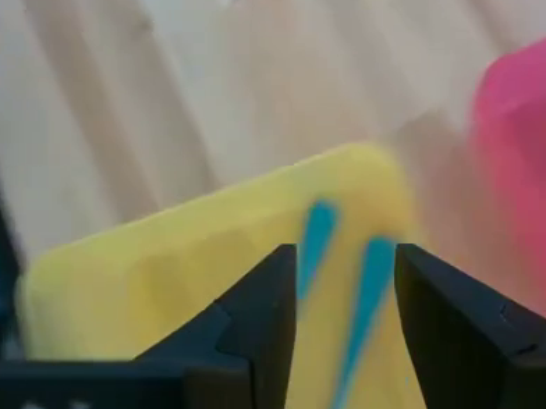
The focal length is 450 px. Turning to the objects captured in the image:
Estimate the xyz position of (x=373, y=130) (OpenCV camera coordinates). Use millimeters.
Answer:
(59, -43, 258)

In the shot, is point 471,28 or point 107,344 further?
point 107,344

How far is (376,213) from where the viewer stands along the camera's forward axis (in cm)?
25.3

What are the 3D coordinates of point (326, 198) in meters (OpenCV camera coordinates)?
(0.032, -0.004, 0.261)

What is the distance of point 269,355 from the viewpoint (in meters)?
0.07

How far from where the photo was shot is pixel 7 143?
0.32m

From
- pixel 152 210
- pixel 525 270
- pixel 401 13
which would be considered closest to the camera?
pixel 525 270

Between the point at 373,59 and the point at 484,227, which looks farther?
the point at 373,59

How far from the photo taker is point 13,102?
322 mm

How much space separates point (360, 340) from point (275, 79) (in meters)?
0.16

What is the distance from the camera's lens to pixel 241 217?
10.75 inches

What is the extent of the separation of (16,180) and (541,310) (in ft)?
1.09

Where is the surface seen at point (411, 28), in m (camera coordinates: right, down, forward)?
(0.082, -0.104, 0.258)

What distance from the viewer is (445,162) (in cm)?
24.6

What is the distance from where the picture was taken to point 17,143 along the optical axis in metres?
0.32

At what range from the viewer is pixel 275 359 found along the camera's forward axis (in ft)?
0.24

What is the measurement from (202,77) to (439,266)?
0.766ft

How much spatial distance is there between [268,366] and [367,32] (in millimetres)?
242

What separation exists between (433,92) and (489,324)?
0.21 metres

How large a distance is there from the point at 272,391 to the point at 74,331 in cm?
21.6

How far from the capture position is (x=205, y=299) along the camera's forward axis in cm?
27.4

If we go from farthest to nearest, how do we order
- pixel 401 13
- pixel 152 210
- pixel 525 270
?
pixel 152 210
pixel 401 13
pixel 525 270
